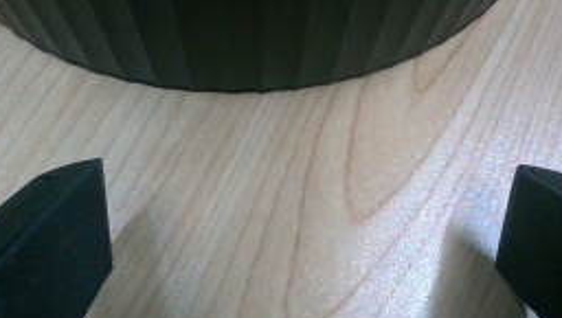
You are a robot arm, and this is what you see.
### What's the z-distance of the spot at pixel (x=440, y=91) from the camera? A rough figure will do. Tell me briefly.
About 126 millimetres.

### What's the z-distance of the spot at pixel (x=326, y=161) from the camera? A rough figure will do. Tell me briefly.
About 114 millimetres.

### What's the z-distance of the spot at pixel (x=451, y=60) from the camera? A rough figure will do. Tell me briefly.
About 132 millimetres.

### What's the z-distance of the spot at pixel (x=255, y=220) from the camera? A rough figure will do. Tell me briefly.
About 106 millimetres.

### What's the z-distance of the spot at pixel (x=534, y=84) from the camera? A rough figure will do. Tell me briefly.
About 129 millimetres.

